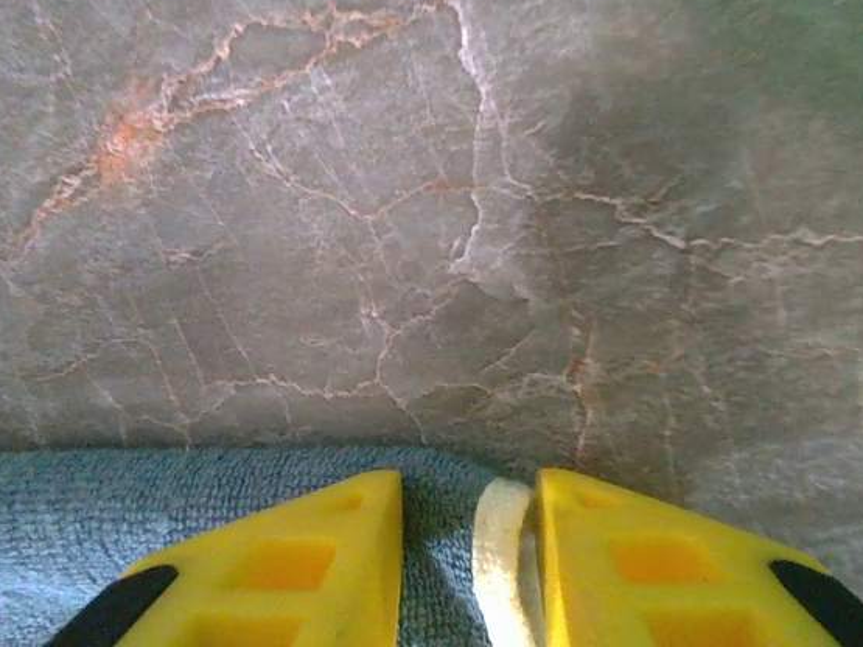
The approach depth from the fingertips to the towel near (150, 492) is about 0.9 centimetres.
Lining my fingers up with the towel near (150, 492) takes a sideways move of 5.5 centimetres left.
